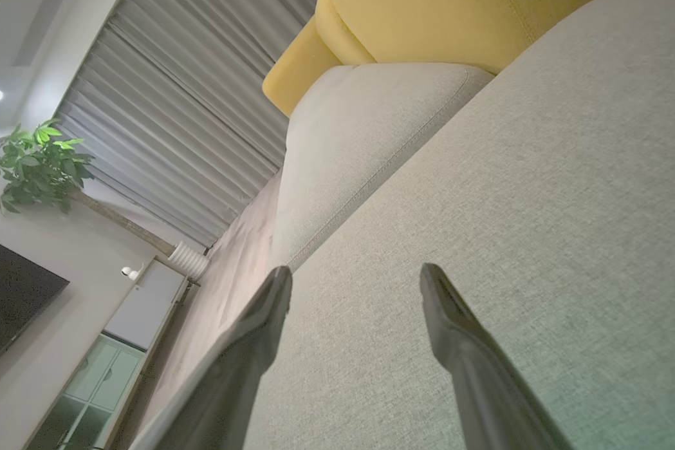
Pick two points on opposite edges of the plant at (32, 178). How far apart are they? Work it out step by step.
Physical span: about 71.7 cm
Edge pixels: (7, 210), (63, 140)
Apparent span = sqrt((63 - 7)^2 + (210 - 140)^2) = 90 px
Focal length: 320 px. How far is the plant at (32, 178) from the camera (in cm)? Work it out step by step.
Distance from the camera = focal length * physical span / apparent span = 320 * 71.7 / 90 = 254.9 cm
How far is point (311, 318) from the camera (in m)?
0.301
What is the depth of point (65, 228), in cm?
267.0
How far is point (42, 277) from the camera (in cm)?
223.0
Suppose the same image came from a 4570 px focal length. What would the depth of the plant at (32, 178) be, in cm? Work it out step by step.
Distance from the camera = focal length * physical span / apparent span = 4570 * 71.7 / 90 = 3640.8 cm
